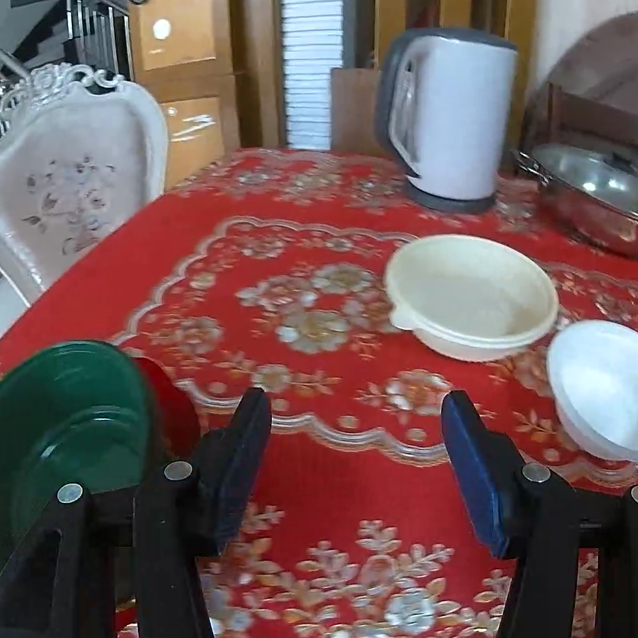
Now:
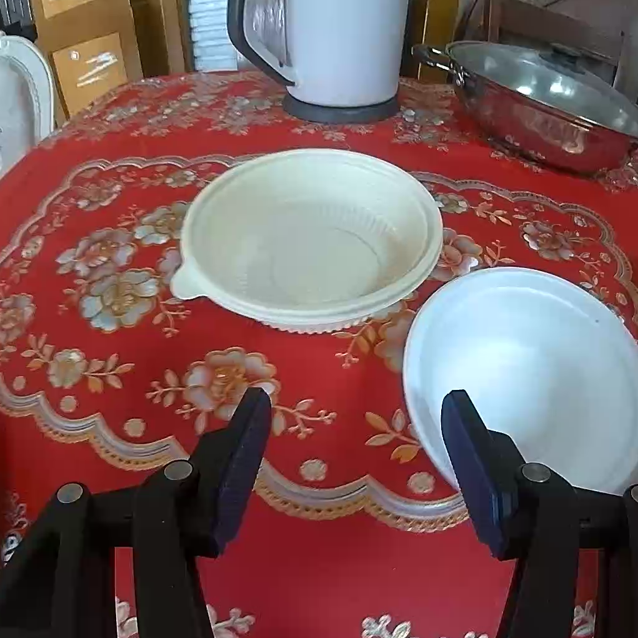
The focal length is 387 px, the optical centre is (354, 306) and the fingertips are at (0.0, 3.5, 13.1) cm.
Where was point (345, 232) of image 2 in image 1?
[484, 294]
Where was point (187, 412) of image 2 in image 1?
[392, 410]
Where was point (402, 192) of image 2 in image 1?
[525, 271]
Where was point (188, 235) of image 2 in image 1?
[397, 289]
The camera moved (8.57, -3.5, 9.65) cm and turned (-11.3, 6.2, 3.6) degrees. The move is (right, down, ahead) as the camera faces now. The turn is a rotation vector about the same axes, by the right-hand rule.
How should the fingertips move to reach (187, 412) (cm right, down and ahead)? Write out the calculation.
Match in image 1: (392, 410)
Lens distortion: too large to triangulate
Depth ≈ 18.1 cm
Right of the camera ≈ -8.6 cm
Down from the camera ≈ 5.4 cm
Offset = (right, down, depth) - fingertips = (-8.6, 5.4, 18.1) - (0.0, 3.5, 13.1) = (-8.6, 1.9, 5.0) cm
Between the fingers? no
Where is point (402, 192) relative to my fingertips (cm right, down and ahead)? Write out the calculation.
Match in image 1: (525, 271)
Lens distortion: too large to triangulate
Depth ≈ 23.3 cm
Right of the camera ≈ 3.0 cm
Down from the camera ≈ -7.1 cm
Offset = (right, down, depth) - fingertips = (3.0, -7.1, 23.3) - (0.0, 3.5, 13.1) = (3.0, -10.6, 10.2) cm
Between the fingers? no
